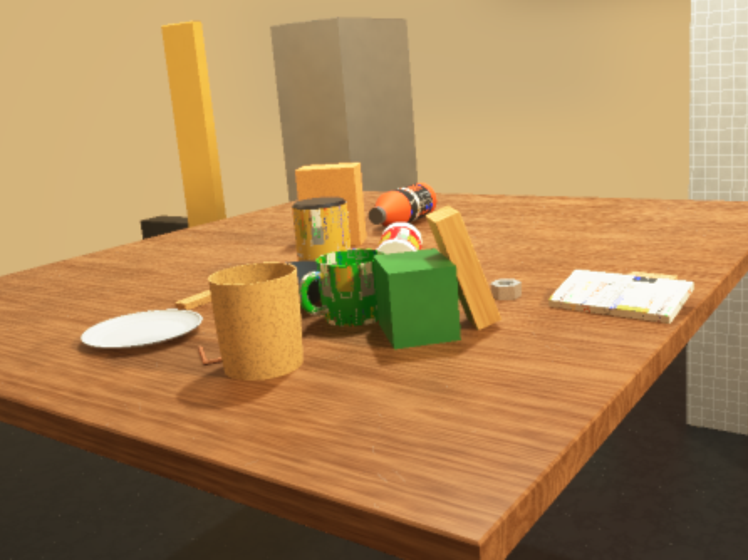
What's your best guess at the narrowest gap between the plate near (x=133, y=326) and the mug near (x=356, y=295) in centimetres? 12.1 centimetres
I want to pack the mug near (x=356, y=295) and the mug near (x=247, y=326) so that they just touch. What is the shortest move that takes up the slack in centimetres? 3.8 centimetres
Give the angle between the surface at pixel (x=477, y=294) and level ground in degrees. 89°
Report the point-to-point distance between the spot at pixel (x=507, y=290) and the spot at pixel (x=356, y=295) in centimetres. 18.5 centimetres
